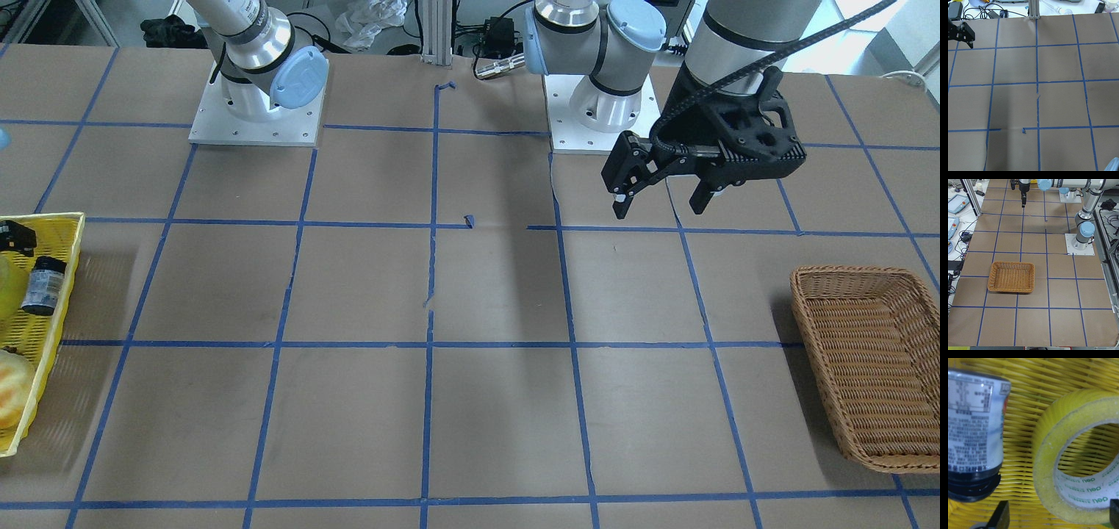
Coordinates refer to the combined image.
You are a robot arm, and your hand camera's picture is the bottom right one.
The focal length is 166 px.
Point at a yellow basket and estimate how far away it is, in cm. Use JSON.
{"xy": [1038, 379], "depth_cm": 14.1}
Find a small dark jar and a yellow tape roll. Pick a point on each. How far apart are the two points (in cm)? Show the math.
Small dark jar: pixel (966, 429), depth ~ 9.9 cm
Yellow tape roll: pixel (1047, 443), depth ~ 11.0 cm
Gap in the image plane ~ 5.0 cm
Depth gap = 11.0 - 9.9 = 1.1 cm
Straight-line distance = sqrt(gap in the image plane**2 + depth gap**2) = sqrt(5.0**2 + 1.1**2) = 5.1 cm
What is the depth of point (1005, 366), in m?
0.132
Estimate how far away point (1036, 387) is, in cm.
14.3
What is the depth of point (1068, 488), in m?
0.157
